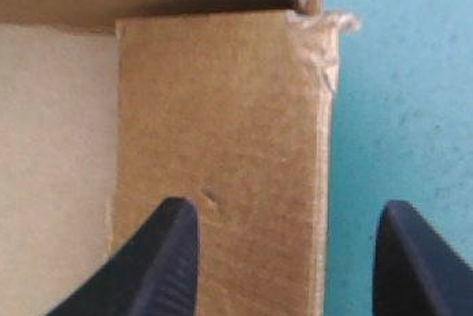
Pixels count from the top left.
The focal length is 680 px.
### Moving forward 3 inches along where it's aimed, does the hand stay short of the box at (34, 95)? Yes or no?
yes

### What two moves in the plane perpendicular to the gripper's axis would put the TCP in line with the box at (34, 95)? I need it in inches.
4.0 inches left, 1.4 inches down

